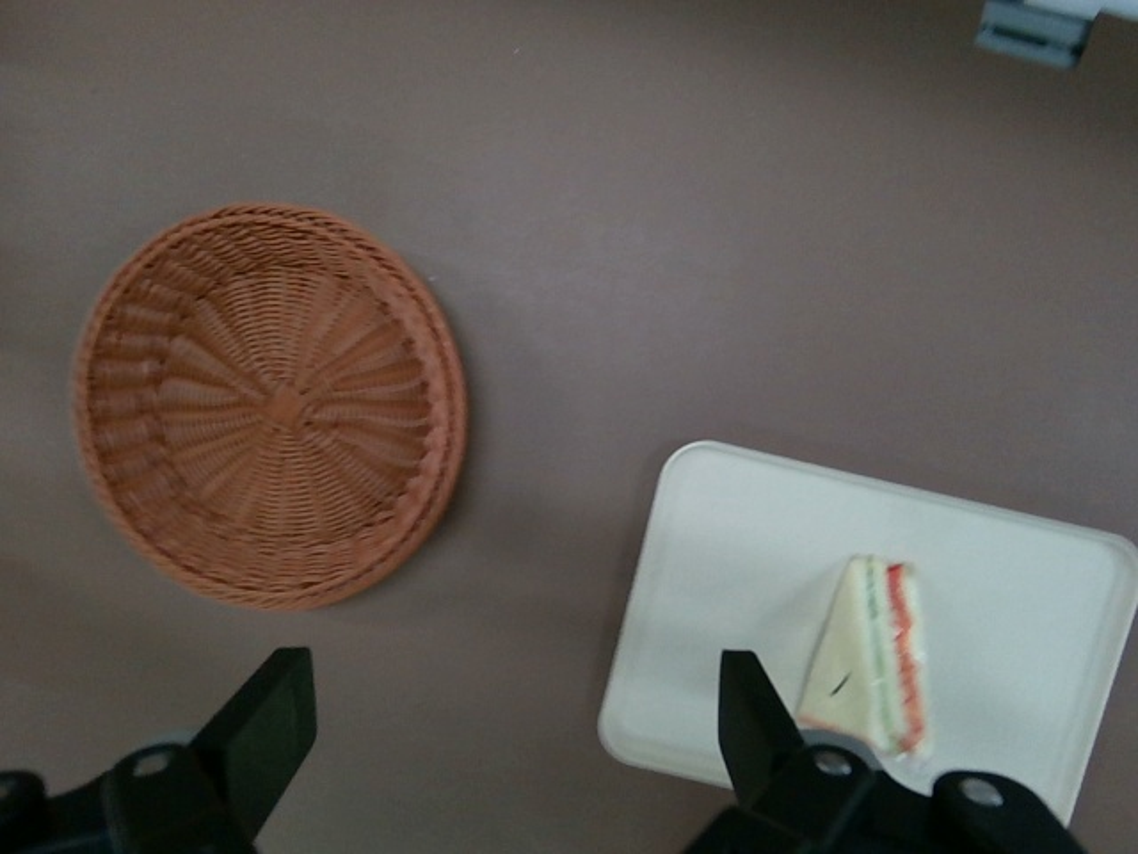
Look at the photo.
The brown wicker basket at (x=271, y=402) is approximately 29 centimeters in width.
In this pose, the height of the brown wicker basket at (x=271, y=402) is 6 centimeters.
